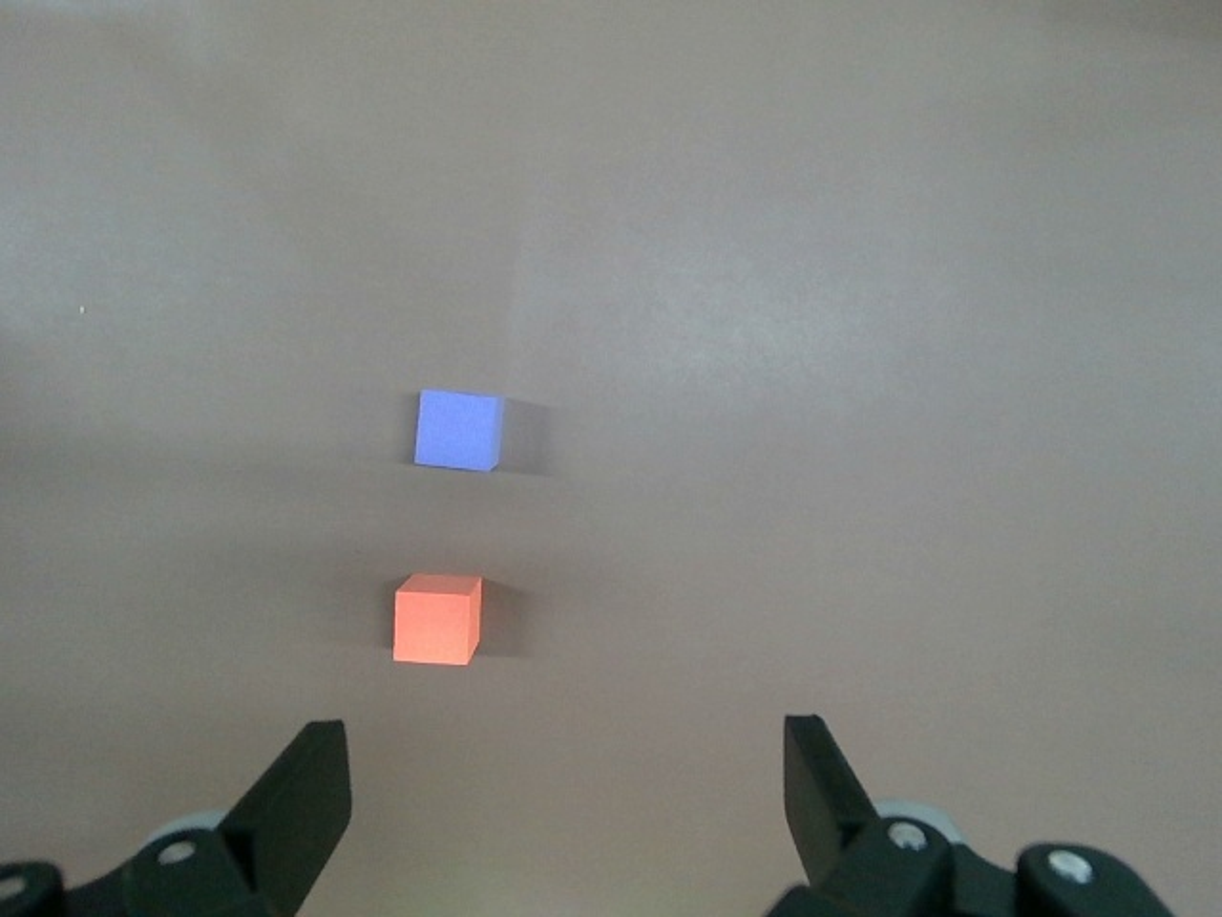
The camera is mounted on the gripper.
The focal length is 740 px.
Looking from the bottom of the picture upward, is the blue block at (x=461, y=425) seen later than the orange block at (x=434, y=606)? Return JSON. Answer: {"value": "yes"}
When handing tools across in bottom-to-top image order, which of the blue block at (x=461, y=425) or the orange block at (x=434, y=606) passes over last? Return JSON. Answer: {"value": "the blue block"}
